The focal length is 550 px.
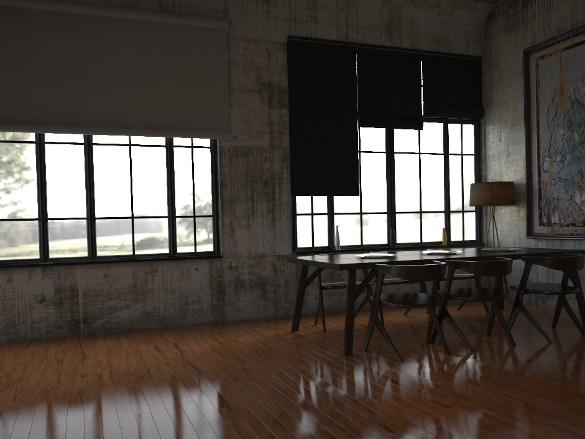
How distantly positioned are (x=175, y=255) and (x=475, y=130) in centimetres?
589

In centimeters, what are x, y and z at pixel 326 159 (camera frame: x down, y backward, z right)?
(-97, -899, 56)

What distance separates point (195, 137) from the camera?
26.5 ft

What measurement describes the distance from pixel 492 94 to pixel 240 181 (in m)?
4.93

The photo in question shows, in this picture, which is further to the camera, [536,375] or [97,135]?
[97,135]

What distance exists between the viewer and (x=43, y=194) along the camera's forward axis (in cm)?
752

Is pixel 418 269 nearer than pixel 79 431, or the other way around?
pixel 79 431

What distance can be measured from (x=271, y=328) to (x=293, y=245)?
5.40 ft

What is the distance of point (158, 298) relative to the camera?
7.97 m

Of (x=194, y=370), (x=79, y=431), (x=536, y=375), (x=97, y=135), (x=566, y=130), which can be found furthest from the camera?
(x=566, y=130)

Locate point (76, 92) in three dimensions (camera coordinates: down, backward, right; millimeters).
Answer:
(-1716, -7613, -2931)

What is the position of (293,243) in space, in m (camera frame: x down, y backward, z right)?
(0.38, -8.80, 0.02)

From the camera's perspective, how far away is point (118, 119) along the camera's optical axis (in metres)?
7.78

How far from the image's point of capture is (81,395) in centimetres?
478

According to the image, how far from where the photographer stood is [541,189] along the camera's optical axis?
8.81m

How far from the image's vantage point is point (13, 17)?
24.1 feet

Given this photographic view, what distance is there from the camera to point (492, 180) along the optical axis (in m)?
9.95

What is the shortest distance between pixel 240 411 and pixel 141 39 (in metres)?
5.72

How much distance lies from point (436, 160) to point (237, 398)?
6.63 m

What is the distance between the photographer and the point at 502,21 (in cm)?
969

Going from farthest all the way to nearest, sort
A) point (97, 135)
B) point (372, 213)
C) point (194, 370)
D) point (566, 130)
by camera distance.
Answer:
point (372, 213), point (566, 130), point (97, 135), point (194, 370)

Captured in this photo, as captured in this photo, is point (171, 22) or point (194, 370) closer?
point (194, 370)

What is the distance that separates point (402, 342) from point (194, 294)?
3249 millimetres
